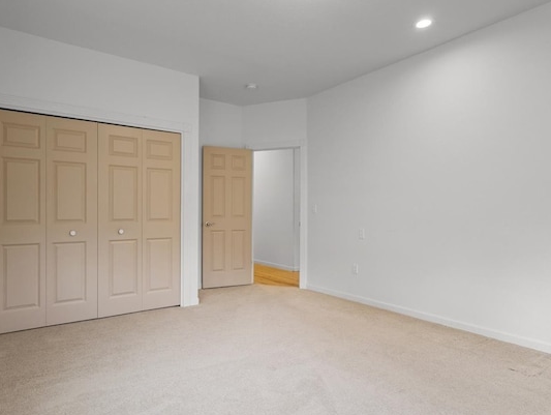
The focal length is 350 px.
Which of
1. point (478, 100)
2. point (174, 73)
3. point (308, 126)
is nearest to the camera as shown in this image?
point (478, 100)

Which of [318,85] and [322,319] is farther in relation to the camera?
[318,85]

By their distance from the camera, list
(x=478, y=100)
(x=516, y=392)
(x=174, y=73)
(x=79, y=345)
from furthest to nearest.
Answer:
(x=174, y=73) > (x=478, y=100) > (x=79, y=345) > (x=516, y=392)

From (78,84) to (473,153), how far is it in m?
3.75

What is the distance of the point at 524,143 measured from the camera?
2961mm

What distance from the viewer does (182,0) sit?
2.64 meters

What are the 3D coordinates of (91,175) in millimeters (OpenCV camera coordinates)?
(-1824, -316, 3374)

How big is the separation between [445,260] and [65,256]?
363cm

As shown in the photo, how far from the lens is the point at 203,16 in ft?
9.36

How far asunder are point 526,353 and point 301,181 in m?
3.09

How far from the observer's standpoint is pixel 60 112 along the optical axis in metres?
3.18

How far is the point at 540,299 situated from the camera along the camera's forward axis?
2.86 meters

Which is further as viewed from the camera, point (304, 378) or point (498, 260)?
point (498, 260)

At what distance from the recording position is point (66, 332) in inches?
118

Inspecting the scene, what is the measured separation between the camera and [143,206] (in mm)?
3700

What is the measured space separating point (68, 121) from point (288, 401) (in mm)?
3080

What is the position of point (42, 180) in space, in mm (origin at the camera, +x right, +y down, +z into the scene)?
(-2135, -246, 3097)

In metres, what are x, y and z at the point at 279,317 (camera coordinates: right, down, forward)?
(0.04, 1.13, 3.59)

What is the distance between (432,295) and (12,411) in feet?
11.4

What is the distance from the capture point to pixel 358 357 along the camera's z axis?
2632mm

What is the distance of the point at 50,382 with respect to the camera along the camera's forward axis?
2.12 metres

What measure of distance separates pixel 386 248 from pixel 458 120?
1.48 m
